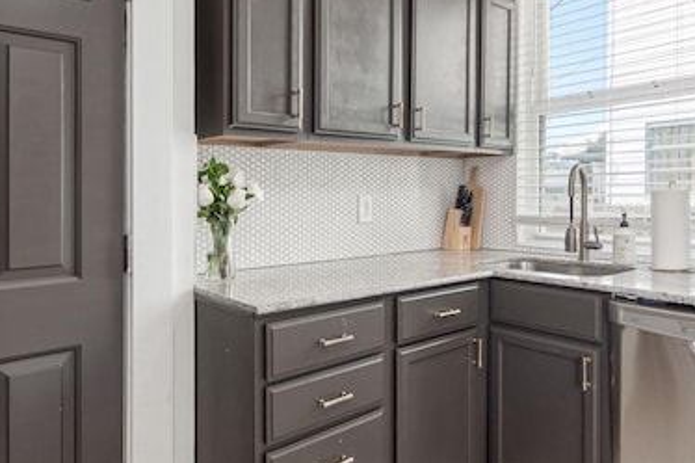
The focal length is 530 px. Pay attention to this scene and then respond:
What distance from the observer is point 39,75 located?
1.52m

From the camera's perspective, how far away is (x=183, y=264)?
186 cm

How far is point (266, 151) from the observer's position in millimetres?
2273

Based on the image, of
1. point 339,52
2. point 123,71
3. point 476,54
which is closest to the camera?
point 123,71

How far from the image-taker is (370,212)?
106 inches

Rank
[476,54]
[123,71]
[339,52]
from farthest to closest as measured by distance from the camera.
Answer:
[476,54], [339,52], [123,71]

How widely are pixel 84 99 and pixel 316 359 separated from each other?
1.08m

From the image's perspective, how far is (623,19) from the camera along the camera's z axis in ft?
7.92

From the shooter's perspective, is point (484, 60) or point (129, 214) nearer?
point (129, 214)

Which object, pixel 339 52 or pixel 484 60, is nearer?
pixel 339 52

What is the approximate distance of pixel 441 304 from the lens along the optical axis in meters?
2.06

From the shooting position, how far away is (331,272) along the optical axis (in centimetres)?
219

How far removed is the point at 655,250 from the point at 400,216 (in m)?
1.20

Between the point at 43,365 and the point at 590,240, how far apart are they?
7.32 feet

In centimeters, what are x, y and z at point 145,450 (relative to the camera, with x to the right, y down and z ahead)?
(-65, 70, 183)

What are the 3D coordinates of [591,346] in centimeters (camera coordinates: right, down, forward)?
(87, 40, 192)

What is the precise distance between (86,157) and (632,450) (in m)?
2.01

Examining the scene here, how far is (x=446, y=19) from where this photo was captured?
7.86ft

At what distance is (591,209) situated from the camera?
103 inches

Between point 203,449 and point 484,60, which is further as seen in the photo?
point 484,60

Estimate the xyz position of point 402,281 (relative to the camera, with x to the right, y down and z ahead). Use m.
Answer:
(0.20, 0.17, 1.96)

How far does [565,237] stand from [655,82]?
82 centimetres

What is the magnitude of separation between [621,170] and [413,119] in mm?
1048
